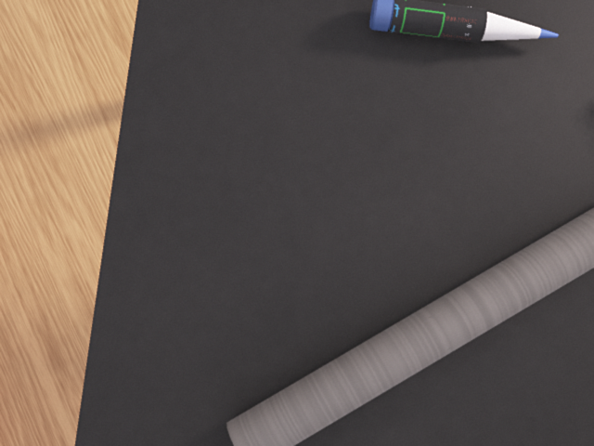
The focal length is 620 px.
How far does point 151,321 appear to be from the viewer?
0.307 metres

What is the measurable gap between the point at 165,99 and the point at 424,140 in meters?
0.135

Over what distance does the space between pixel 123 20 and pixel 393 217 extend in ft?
1.293

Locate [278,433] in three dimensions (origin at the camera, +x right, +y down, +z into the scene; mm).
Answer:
(-8, 95, 280)

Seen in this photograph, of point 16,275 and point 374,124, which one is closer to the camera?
point 374,124

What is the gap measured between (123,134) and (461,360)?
0.205 m

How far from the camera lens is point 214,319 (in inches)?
12.15

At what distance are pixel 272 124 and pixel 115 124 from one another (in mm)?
308

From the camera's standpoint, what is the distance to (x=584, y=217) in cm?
30.1

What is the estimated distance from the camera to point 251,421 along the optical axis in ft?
0.931

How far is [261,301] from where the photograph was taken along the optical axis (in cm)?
31.0

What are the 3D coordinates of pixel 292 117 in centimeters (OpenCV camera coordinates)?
(-0.2, -5.4, 31.9)

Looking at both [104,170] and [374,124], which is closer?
[374,124]

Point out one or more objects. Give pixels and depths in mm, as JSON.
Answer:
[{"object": "marker", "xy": [448, 21], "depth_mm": 309}]

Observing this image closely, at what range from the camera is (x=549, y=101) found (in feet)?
1.064

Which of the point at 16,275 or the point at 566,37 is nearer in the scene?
the point at 566,37

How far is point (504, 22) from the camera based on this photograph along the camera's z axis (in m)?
0.312

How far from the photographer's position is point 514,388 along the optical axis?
1.020ft
